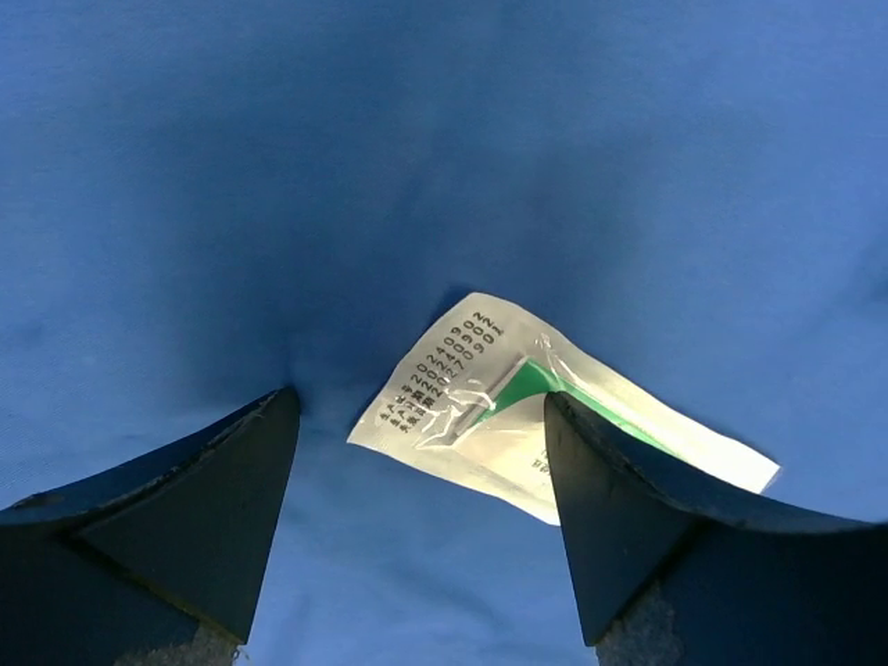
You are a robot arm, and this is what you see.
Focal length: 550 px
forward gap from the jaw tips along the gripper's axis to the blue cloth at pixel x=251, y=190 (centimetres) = 1.8
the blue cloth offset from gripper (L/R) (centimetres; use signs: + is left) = 3.6
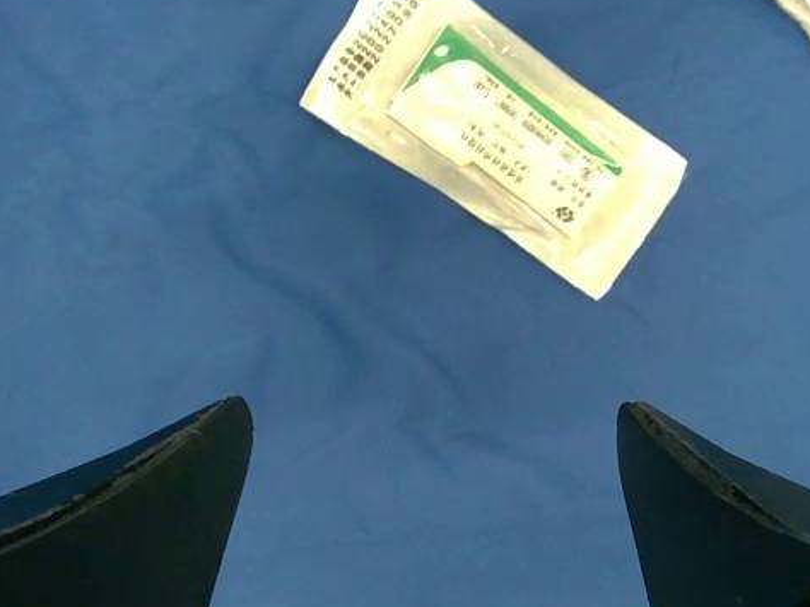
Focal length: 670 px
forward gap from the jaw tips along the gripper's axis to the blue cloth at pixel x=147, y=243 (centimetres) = 9.9
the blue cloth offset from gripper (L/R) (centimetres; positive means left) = 11.0
